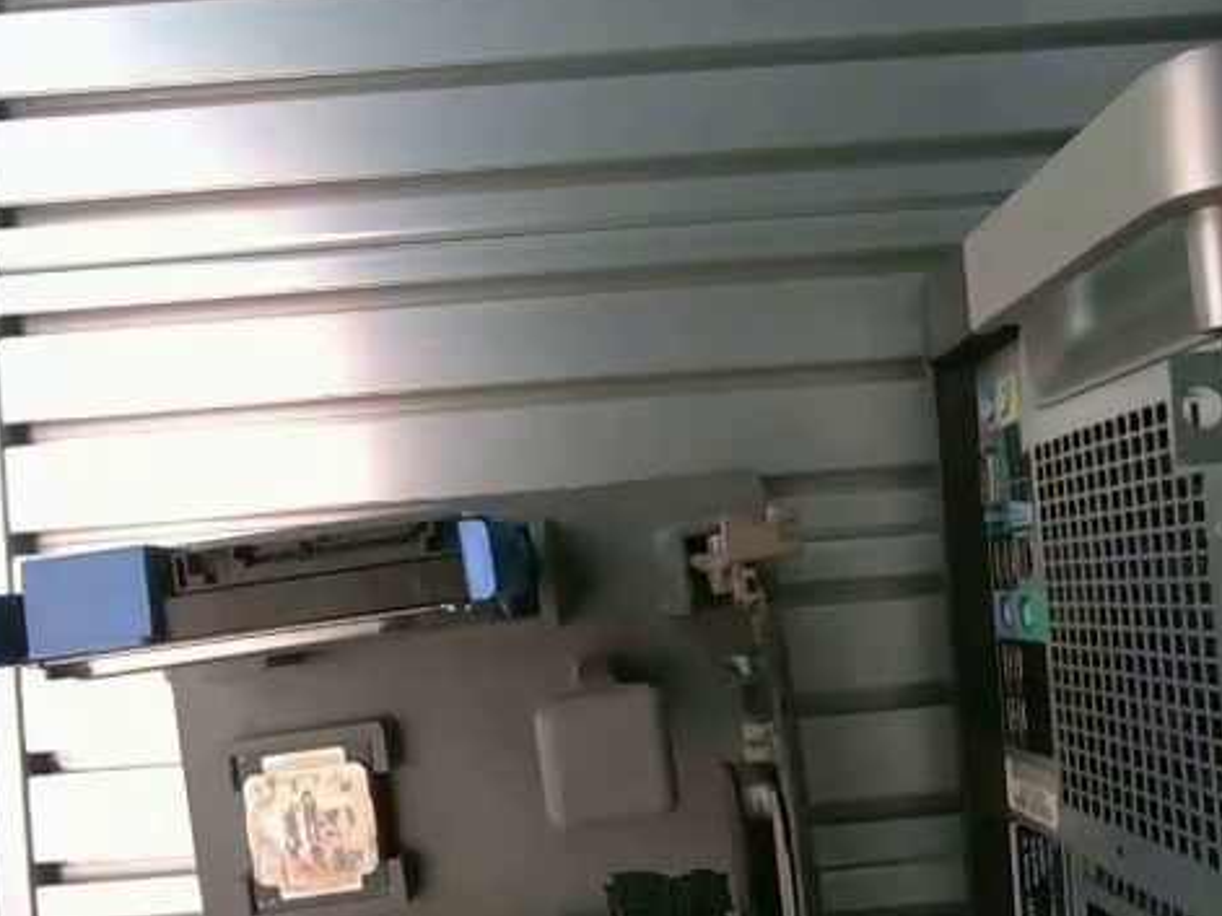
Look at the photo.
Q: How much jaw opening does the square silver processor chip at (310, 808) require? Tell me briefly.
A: In reality, the square silver processor chip at (310, 808) is 4.3 cm wide.
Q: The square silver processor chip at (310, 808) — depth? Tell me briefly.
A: Along the camera's viewing axis, the square silver processor chip at (310, 808) is 34.5 cm out.
